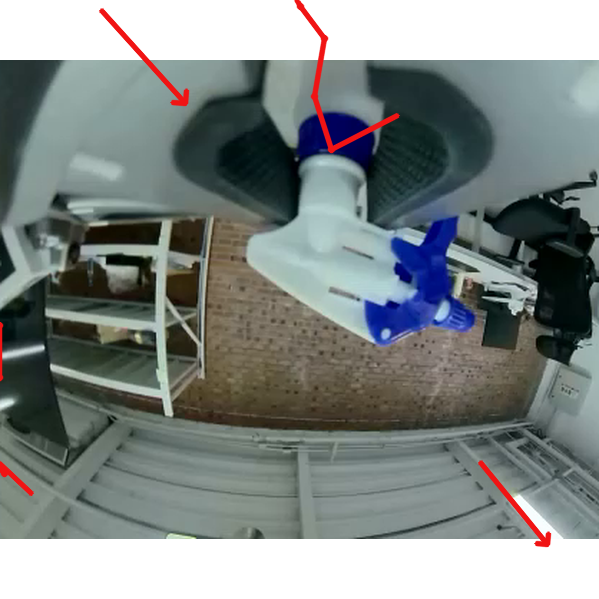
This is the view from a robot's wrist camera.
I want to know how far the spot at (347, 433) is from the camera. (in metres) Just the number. 1.87
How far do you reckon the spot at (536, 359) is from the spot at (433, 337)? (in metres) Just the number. 1.96
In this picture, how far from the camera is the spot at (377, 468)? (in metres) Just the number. 1.73
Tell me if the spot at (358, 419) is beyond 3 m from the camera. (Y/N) N.
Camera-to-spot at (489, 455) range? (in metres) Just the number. 1.64
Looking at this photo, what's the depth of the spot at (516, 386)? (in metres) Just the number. 1.83
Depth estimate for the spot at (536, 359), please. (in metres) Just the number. 1.79
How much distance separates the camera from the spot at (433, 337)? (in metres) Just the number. 1.79
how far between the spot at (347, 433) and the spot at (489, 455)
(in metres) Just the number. 2.04
